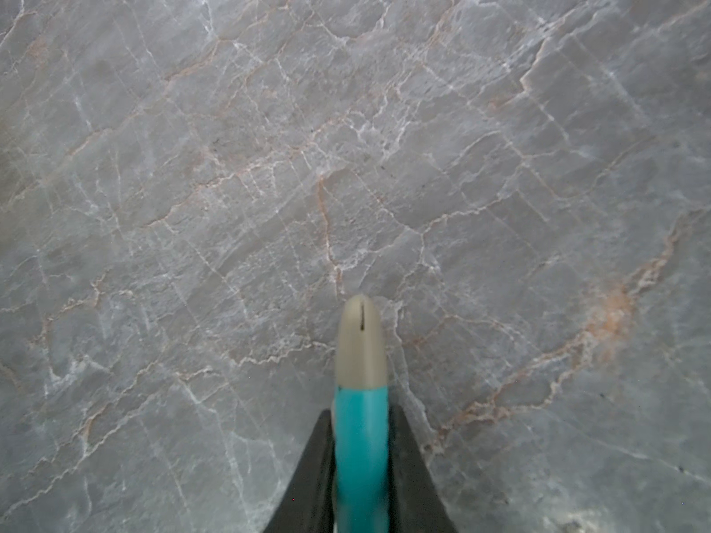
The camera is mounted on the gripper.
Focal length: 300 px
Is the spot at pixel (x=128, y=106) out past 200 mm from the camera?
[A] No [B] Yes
A
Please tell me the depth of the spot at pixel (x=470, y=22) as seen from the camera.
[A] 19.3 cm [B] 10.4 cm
B
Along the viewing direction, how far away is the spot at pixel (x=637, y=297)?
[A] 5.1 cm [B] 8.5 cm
B
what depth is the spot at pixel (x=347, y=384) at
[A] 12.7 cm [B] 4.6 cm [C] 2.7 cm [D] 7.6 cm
D
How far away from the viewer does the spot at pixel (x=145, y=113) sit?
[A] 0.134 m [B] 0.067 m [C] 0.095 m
A
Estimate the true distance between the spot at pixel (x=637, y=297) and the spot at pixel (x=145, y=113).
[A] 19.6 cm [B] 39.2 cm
A
